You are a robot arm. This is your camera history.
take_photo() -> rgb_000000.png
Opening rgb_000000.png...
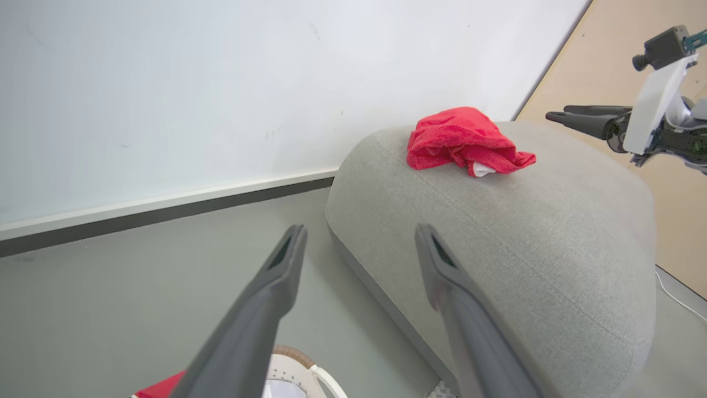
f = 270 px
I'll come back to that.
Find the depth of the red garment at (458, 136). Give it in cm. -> 40 centimetres
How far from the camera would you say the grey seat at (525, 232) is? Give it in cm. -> 38 centimetres
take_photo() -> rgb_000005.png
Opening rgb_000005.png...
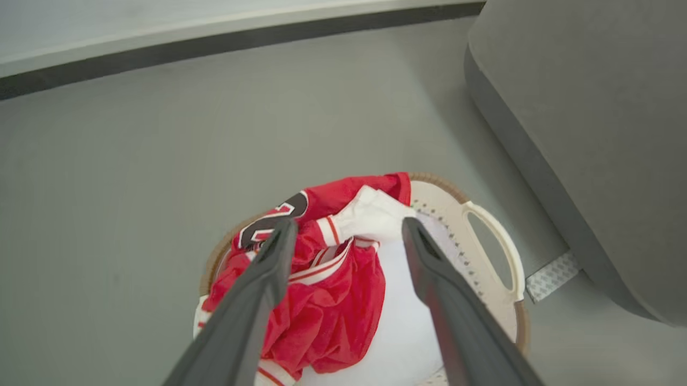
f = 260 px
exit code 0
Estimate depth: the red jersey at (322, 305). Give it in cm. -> 27 centimetres
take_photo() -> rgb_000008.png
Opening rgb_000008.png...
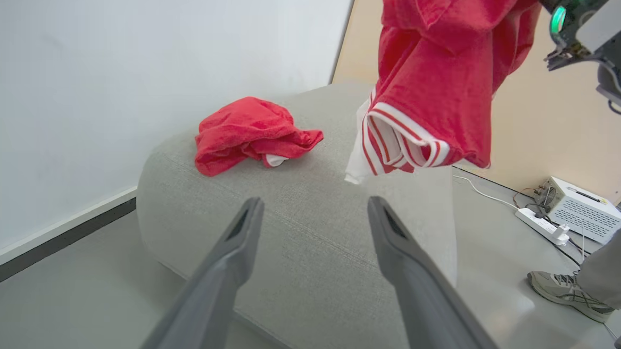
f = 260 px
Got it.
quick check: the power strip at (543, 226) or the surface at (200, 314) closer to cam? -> the surface at (200, 314)
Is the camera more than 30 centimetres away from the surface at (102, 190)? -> yes
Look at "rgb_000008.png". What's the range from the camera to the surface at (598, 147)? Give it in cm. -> 115 centimetres
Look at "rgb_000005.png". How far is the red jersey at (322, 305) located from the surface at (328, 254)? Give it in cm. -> 5 centimetres
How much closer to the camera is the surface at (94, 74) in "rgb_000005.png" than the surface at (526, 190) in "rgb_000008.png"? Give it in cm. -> 92 centimetres
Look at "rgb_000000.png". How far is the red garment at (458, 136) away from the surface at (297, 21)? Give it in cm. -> 39 centimetres
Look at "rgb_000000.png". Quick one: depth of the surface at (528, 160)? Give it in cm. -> 43 centimetres
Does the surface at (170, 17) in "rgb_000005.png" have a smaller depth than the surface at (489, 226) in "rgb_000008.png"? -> yes
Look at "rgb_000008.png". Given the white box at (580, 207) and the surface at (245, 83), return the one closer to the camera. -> the surface at (245, 83)
